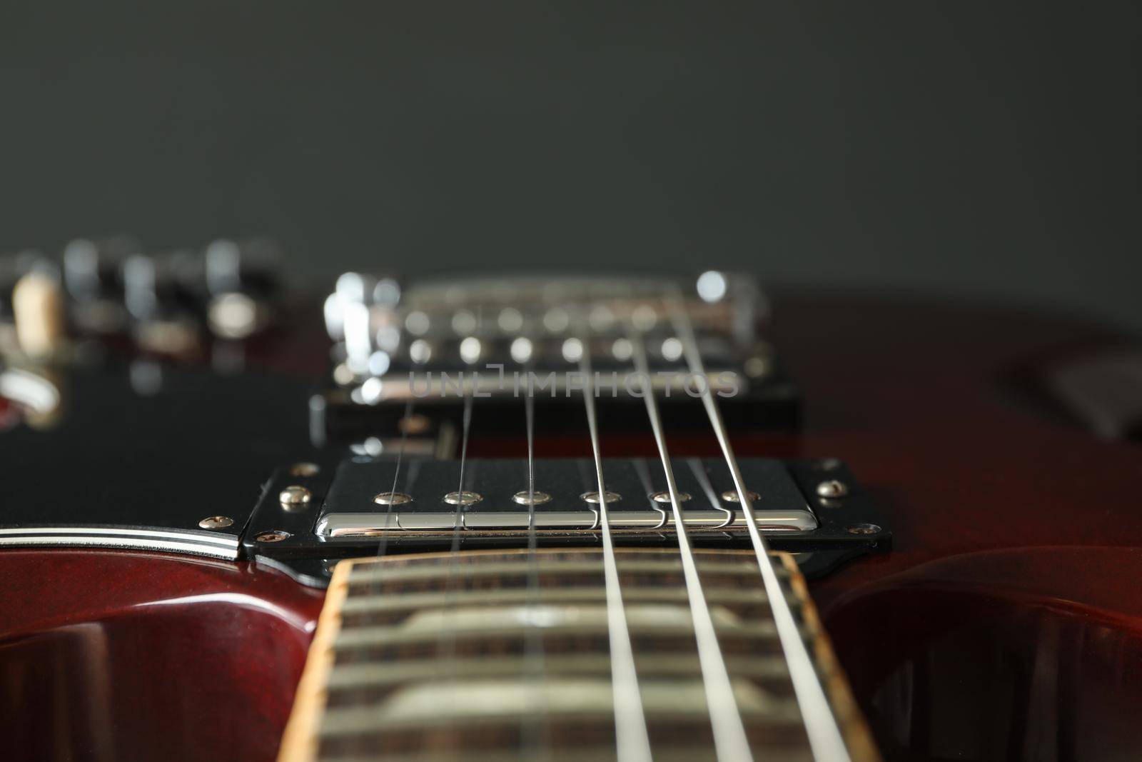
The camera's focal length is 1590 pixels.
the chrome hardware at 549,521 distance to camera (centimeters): 22.2
